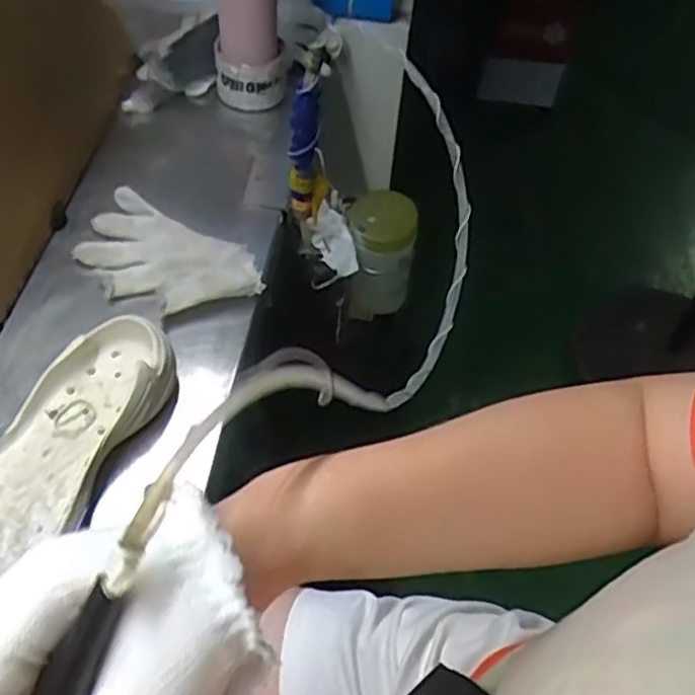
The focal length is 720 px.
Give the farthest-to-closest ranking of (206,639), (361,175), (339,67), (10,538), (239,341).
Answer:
(361,175) > (339,67) > (239,341) > (10,538) > (206,639)

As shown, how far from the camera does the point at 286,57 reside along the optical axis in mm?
872

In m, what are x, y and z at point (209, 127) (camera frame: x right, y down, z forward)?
(-0.171, -0.272, 0.893)

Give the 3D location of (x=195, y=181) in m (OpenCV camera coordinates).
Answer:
(-0.186, -0.203, 0.885)

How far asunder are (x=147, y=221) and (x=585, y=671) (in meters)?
0.59

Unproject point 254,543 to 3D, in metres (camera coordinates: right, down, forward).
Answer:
(-0.032, 0.068, 0.250)

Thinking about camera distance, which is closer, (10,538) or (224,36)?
(10,538)

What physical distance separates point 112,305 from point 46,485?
7.50 inches

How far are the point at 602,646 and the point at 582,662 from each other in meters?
0.01

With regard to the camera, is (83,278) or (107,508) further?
(83,278)

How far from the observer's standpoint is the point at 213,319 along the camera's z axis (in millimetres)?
652

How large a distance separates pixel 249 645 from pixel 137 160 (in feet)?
2.34

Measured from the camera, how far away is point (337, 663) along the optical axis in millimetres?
503

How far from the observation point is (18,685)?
0.22 meters

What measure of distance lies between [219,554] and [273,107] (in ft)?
2.50

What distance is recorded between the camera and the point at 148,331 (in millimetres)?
588

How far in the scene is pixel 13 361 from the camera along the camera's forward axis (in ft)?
2.02

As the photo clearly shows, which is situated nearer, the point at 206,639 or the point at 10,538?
the point at 206,639

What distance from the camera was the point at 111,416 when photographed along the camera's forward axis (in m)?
0.56

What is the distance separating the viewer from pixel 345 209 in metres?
0.84

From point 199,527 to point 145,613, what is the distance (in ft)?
0.10

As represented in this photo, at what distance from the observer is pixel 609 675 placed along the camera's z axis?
0.23 meters

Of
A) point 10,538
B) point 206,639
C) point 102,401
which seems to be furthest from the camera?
point 102,401
